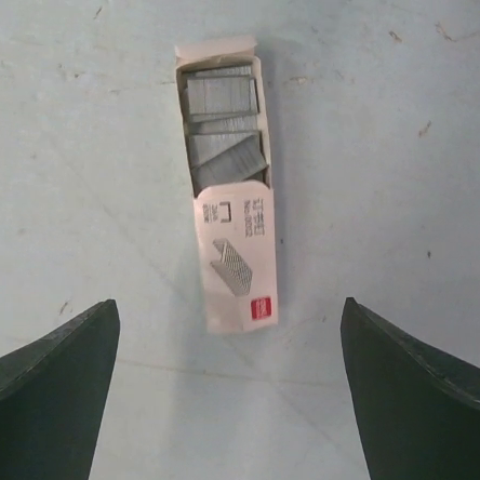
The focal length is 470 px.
How far is the white-and-red cardboard box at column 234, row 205 from the end of the gripper fingers? Answer in millimetres. A rough figure will do. Answer in a sentence.
Answer:
Distance is 41 mm.
